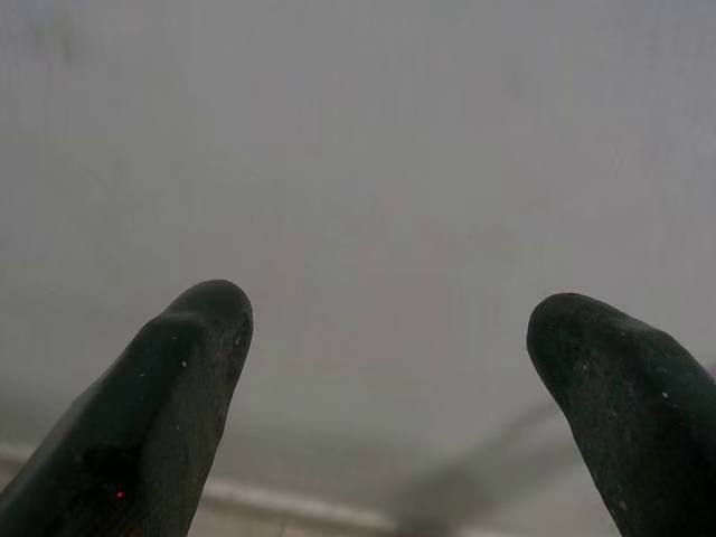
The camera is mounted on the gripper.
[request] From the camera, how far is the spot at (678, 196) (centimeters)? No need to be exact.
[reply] Approximately 20 cm
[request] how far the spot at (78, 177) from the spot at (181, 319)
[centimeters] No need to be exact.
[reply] Approximately 22 cm
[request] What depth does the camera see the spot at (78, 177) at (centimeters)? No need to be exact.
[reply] Approximately 25 cm
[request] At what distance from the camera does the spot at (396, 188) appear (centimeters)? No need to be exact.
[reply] Approximately 22 cm
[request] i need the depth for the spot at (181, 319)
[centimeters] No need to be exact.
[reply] Approximately 8 cm
